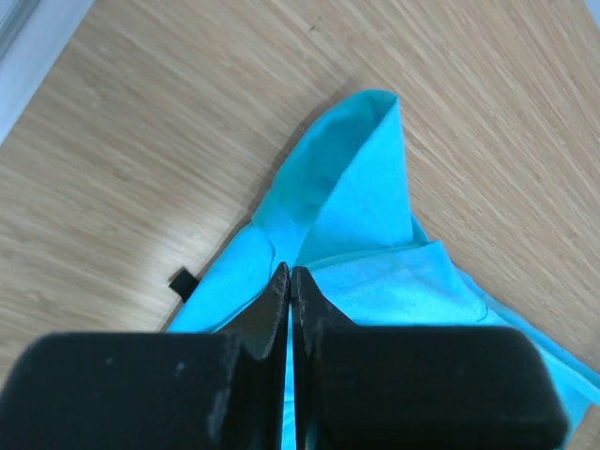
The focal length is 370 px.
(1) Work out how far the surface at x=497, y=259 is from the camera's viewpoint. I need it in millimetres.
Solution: Around 377 mm
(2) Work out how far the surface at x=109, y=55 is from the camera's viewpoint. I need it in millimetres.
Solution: Around 208 mm
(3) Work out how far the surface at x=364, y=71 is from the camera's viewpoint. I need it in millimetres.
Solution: Around 272 mm
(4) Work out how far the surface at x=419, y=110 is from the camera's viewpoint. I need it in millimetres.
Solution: Around 298 mm
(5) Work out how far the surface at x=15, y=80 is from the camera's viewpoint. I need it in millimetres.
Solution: Around 194 mm
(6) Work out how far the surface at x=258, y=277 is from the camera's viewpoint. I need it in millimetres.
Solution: Around 261 mm
